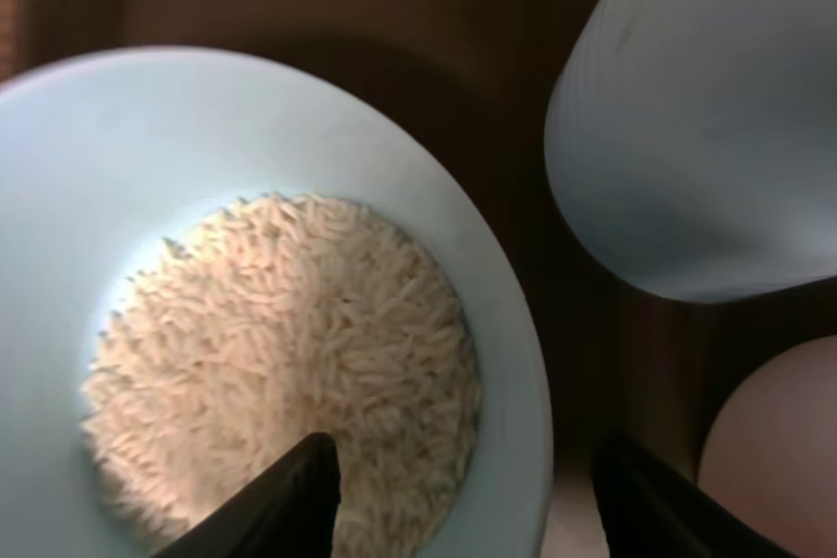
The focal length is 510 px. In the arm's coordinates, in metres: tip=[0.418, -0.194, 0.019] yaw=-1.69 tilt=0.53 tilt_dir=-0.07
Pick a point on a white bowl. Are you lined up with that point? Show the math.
White bowl: at (120, 141)
Going straight down, the gripper lands at: (465, 440)
Gap right in the image ≈ -0.063 m
Gap up in the image ≈ 0.059 m
Image right, in the arm's axes = (cos(yaw), sin(yaw)) = (cos(-1.69), sin(-1.69)) = (-0.119, -0.993)
Image up, in the arm's axes = (-sin(yaw), cos(yaw)) = (0.993, -0.119)
Move = gap right × image right + gap up × image up = -0.063 × (-0.119, -0.993) + 0.059 × (0.993, -0.119) = (0.066, 0.056) m
Goal = tip + move = (0.418, -0.194) + (0.066, 0.056) = (0.484, -0.138) m
Length of the move = √(0.066² + 0.056²) = 0.087 m
Lined up (within 0.02 m)? 0.087 ≥ 0.02, so no
